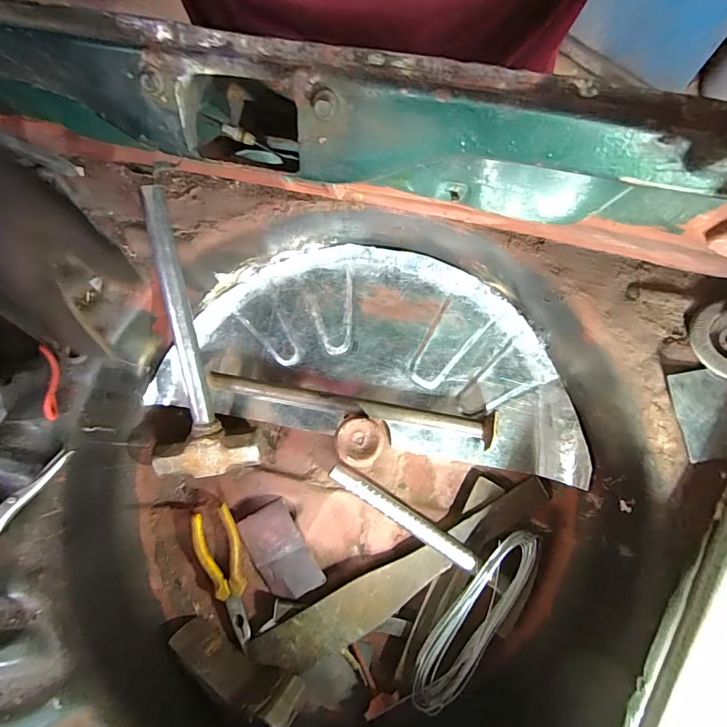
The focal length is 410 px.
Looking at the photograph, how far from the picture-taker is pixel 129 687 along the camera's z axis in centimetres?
40.0

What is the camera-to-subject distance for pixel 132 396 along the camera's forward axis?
1.725 ft

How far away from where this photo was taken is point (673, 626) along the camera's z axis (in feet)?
1.193

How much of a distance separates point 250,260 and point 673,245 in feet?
1.599

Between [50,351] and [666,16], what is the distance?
185.8 centimetres

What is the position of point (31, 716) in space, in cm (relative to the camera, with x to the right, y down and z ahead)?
(-29.8, 31.6, 37.1)

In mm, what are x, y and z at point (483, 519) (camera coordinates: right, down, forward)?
(151, 197, 523)

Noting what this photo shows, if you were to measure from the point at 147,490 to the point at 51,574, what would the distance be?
5.86 inches

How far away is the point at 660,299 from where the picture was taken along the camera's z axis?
1.475ft

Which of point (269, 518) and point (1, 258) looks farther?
point (269, 518)

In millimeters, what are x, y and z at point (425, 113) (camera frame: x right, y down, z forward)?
(35, -140, 232)

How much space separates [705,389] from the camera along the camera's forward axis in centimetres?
41.7

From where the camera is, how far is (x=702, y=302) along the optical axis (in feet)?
1.448

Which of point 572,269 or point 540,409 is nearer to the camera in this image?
point 572,269

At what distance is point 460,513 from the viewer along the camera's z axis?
524 millimetres

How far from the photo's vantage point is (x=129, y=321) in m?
0.480

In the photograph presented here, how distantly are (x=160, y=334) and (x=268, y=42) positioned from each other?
380mm

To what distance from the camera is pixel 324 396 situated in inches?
20.57

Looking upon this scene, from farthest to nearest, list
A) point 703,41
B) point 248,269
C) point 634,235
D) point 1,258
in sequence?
1. point 703,41
2. point 248,269
3. point 634,235
4. point 1,258

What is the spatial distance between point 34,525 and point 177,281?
0.284 metres

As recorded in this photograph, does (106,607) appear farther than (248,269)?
No

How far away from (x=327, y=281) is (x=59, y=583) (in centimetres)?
44.8

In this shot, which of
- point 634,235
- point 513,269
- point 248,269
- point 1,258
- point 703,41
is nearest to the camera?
point 1,258
